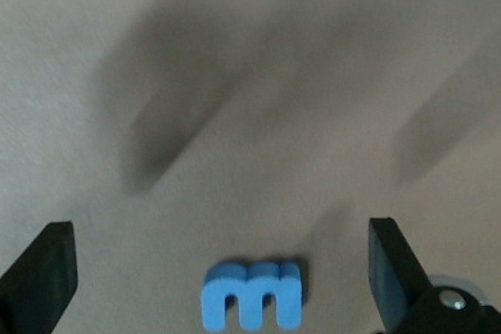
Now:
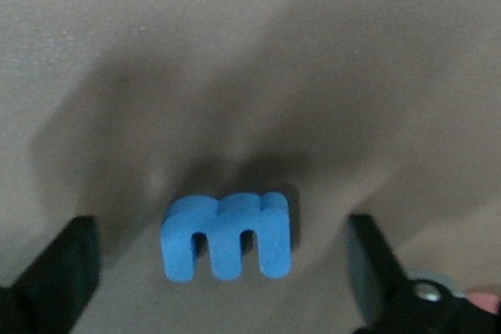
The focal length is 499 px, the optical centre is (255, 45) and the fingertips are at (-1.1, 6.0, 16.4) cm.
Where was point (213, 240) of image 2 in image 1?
[241, 300]
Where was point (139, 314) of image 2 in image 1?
out of view
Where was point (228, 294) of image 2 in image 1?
out of view
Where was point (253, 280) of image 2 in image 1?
[272, 331]
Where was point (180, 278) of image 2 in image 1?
[214, 328]
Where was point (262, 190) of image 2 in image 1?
[281, 261]
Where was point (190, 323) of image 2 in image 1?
out of view
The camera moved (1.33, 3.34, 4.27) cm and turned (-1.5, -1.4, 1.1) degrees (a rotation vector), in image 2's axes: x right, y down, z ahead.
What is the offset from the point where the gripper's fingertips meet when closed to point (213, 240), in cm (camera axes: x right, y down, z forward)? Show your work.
In image 1: (241, 300)
Lens distortion: small
Corrected for the turn = (241, 300) rotated by (1.5, 1.4, -1.1) degrees = (258, 284)
Parallax in x = 258 - 213 = 45 px
Pixels from centre = 258 - 255 = 3 px
Depth = (focal length * move right - pixels from centre * move ahead) / parallax = (499 * 1.33 - 3 * 4.27) / 45 = (663.67 - 12.81) / 45 = 650.86 / 45 = 14.5 cm
Right of the camera = (x - centre x) * depth / focal length = (213 - 255) * 14.5 / 499 = -1.2 cm
Down from the camera = (y - centre y) * depth / focal length = (240 - 45) * 14.5 / 499 = 5.7 cm
From the fingertips = (right, down, depth) - fingertips = (-1.2, 5.7, 14.5) - (-1.1, 6.0, 16.4) = (-0.1, -0.3, -1.9) cm
Between the fingers? yes
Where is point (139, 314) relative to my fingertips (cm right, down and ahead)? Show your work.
In image 1: out of view, so can't triangulate
Depth: about 15.8 cm
Right of the camera = (x - centre x) * depth / focal length = (139 - 255) * 15.8 / 499 = -3.7 cm
Down from the camera = (y - centre y) * depth / focal length = (314 - 45) * 15.8 / 499 = 8.5 cm
From the fingertips = (right, down, depth) - fingertips = (-3.7, 8.5, 15.8) - (-1.1, 6.0, 16.4) = (-2.6, 2.5, -0.6) cm
Between the fingers? no
